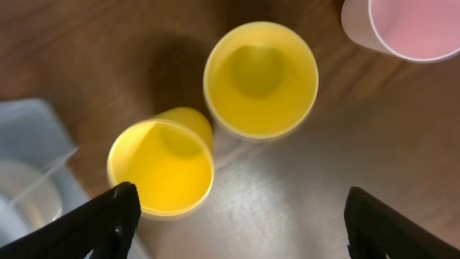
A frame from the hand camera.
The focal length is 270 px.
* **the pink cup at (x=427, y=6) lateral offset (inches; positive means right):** +6
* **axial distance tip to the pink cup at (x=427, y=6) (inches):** 6
